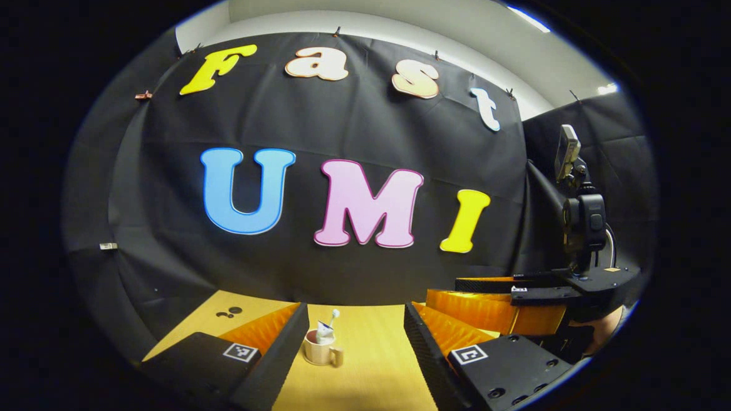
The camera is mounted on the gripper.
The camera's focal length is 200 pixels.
> Which is nearer to us in this shot, point <426, 354> or point <318, 170>? Format: JSON
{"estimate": "point <426, 354>"}
> Which one is more distant from the lens: point <382, 139> or point <510, 180>? Format: JSON
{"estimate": "point <510, 180>"}
> Estimate depth: point <409, 87>. Measure in metres. Format: JSON
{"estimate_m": 0.638}
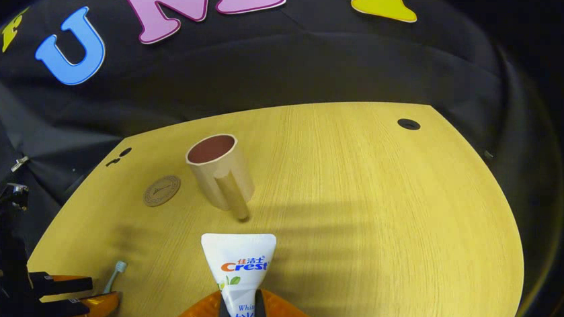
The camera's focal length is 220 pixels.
> Which is nearer to us in this shot, point <398, 312> or point <315, 44>? Format: JSON
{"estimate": "point <398, 312>"}
> Which one is more distant from the lens: point <180, 220> or point <331, 242>? Format: JSON
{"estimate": "point <180, 220>"}
> Estimate depth: point <190, 35>. Measure in metres. Format: JSON
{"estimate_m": 0.410}
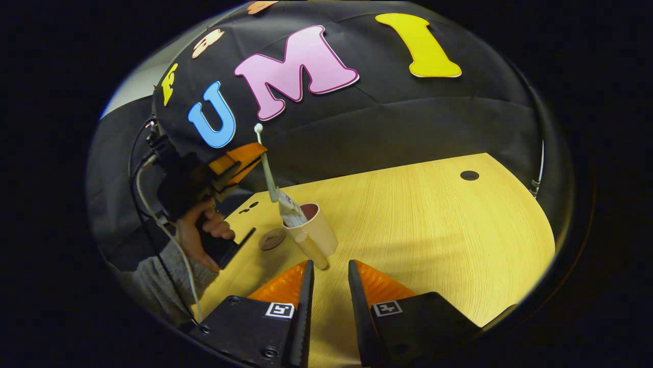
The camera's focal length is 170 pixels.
> Which is nearer to us in this shot, point <426, 185> or point <380, 145>? Format: JSON
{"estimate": "point <426, 185>"}
> Which one is more distant from the lens: point <200, 217> or point <256, 92>? Format: JSON
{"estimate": "point <256, 92>"}
> Estimate depth: point <195, 214>. Measure in metres. Format: JSON
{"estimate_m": 0.163}
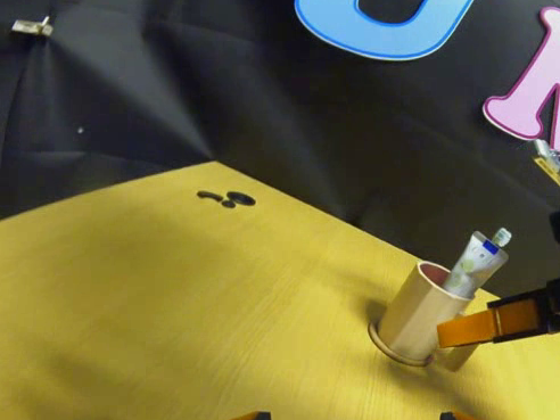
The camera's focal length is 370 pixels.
> Which is nearer to us in this shot, point <97, 56> or point <450, 38>? Format: JSON
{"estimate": "point <450, 38>"}
> Which one is more distant from the lens: point <187, 118> or point <79, 225>? Format: JSON
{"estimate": "point <187, 118>"}
> Estimate depth: point <449, 89>. Measure in metres. Format: JSON
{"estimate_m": 0.537}
